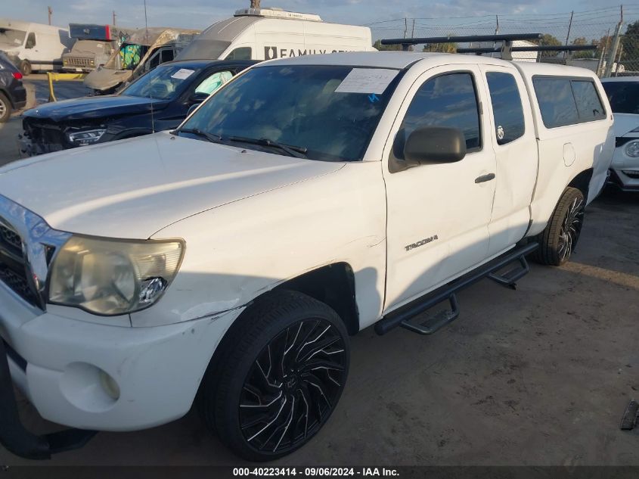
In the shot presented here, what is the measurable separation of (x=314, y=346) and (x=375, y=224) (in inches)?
26.3

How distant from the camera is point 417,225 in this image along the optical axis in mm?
2883

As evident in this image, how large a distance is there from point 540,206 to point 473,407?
1.94 meters

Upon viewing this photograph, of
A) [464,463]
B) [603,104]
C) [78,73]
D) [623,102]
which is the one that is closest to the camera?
[464,463]

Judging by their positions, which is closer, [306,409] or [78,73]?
[306,409]

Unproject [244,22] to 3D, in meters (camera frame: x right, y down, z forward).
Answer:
(-1.61, -4.66, 11.25)

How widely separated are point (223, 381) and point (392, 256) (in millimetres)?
1110

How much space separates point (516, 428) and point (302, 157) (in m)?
1.86

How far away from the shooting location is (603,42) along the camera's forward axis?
44.1ft

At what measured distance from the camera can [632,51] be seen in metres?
15.1

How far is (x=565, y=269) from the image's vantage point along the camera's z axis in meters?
5.03

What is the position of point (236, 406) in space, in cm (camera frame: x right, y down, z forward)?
(-35, 71, 222)

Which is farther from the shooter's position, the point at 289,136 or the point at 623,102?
the point at 623,102

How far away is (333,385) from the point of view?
271 cm

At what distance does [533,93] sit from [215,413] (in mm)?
3359

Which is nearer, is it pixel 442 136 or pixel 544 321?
pixel 442 136

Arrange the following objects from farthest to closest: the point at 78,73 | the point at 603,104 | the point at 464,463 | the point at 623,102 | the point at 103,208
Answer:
the point at 78,73 → the point at 623,102 → the point at 603,104 → the point at 464,463 → the point at 103,208

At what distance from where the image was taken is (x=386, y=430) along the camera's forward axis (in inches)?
109

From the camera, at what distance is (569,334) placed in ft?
12.6

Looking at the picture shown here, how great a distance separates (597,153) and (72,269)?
15.6 ft

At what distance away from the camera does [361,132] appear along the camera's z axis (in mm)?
2799

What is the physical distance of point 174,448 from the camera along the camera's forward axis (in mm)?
2613

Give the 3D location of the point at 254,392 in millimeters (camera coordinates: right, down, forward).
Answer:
(-289, 679, 2326)
